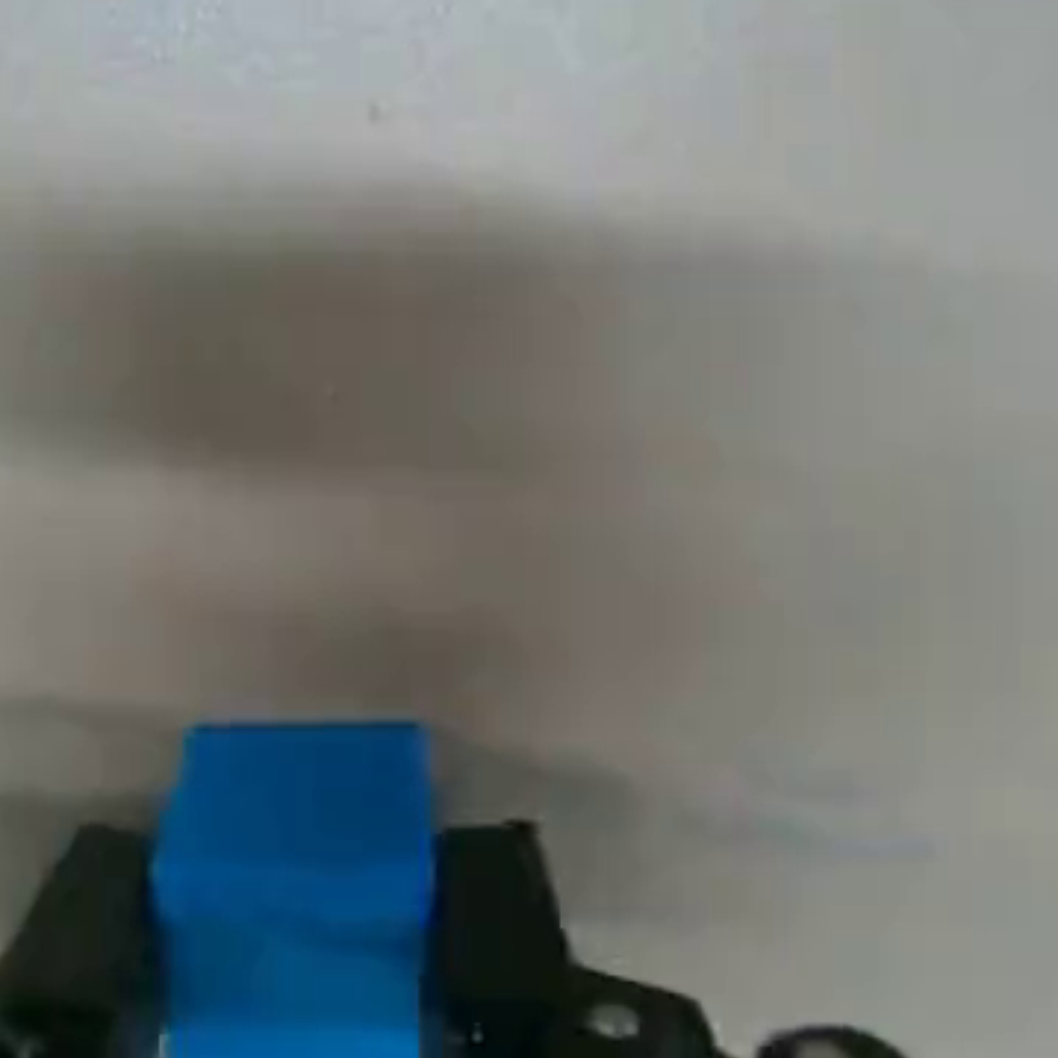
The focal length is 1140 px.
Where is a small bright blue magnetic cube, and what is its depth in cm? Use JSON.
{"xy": [296, 864], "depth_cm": 12.6}
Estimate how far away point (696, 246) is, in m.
0.15
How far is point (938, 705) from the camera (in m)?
0.17
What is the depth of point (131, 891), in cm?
12.5
